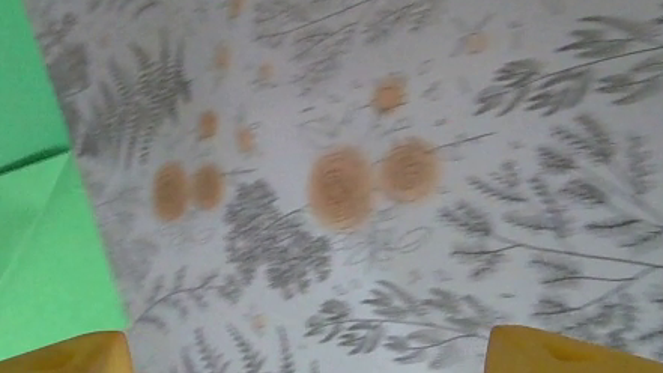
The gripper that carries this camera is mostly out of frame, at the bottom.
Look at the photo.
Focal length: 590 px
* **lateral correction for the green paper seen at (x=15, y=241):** left
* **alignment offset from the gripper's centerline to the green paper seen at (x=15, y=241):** left 12.2 cm, then down 7.4 cm
